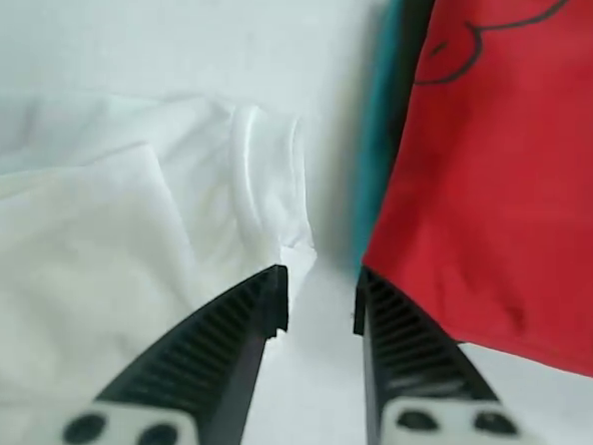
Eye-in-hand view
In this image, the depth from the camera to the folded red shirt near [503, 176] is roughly 14.0 centimeters.
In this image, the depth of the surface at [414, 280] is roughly 14.3 centimeters.
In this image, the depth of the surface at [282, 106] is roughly 20.1 centimeters.
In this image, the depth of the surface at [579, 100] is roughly 14.7 centimeters.
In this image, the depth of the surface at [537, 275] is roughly 14.0 centimeters.
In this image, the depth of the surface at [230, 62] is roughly 20.1 centimeters.
